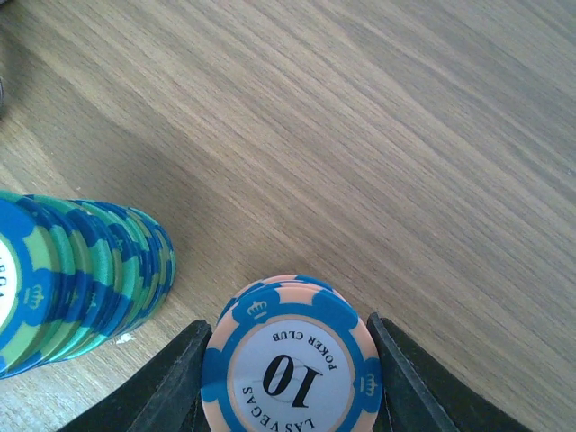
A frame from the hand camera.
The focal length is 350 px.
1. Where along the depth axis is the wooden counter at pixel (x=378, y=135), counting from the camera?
Approx. 121 mm.
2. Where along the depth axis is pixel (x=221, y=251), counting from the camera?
Approx. 115 mm.
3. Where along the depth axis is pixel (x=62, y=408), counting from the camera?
Approx. 107 mm.
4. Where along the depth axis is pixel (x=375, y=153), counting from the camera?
Approx. 120 mm.
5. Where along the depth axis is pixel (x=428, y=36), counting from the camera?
Approx. 127 mm.
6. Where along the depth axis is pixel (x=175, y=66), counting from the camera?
Approx. 125 mm.
